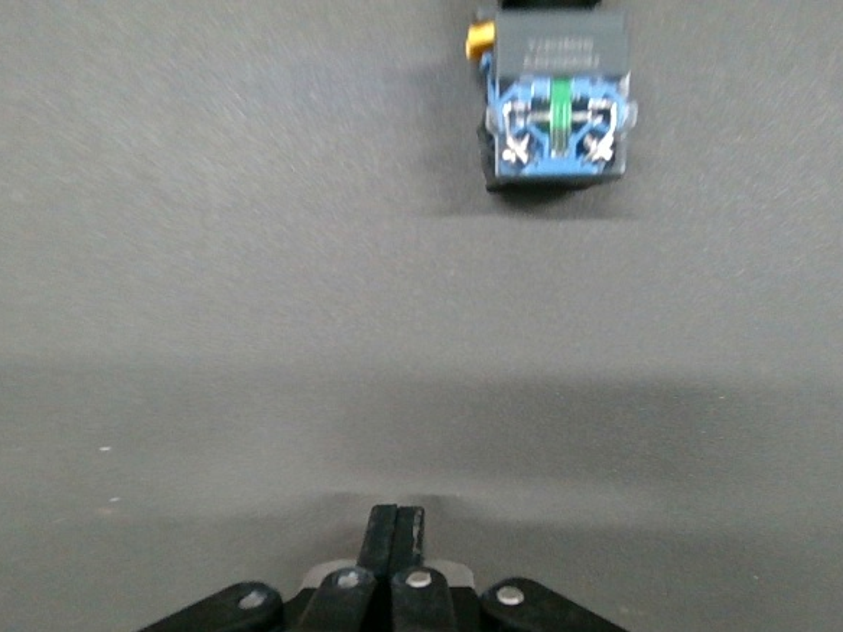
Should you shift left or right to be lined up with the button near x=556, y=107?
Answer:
right
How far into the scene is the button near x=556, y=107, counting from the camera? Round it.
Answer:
5 inches
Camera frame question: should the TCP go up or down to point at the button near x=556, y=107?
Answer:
up
